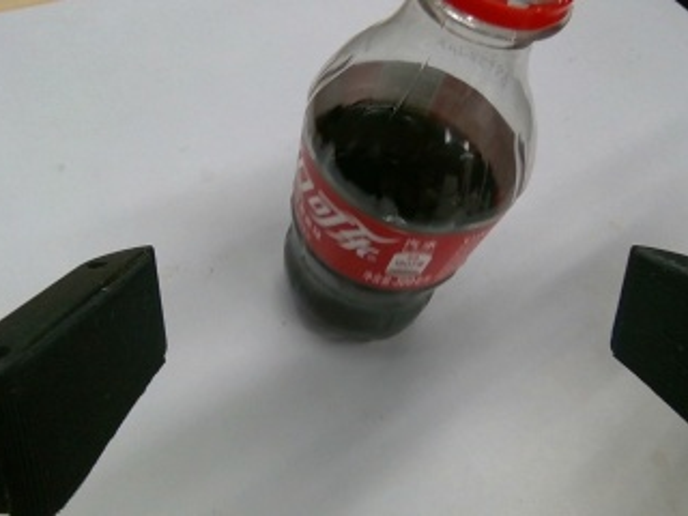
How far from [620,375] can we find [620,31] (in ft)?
0.896

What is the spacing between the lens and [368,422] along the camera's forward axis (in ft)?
0.608

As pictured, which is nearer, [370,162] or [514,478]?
[370,162]

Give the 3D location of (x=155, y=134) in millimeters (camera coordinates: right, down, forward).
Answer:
(-92, -60, 230)

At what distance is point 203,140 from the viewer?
233 millimetres

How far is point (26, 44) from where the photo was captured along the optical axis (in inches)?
9.55

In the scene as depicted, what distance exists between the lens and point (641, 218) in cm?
26.1

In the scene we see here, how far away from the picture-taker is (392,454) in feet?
0.594

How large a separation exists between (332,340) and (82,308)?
135 millimetres

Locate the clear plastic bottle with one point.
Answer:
[407, 183]

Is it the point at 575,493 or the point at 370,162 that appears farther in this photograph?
the point at 575,493

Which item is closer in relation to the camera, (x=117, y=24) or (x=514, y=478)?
(x=514, y=478)

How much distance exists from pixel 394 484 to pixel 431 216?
0.116 metres

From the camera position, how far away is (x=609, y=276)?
9.39 inches

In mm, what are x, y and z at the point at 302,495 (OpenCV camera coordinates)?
(-15, 87, 170)

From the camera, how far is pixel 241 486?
0.168m

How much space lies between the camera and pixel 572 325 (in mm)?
221

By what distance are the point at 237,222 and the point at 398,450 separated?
4.73 inches
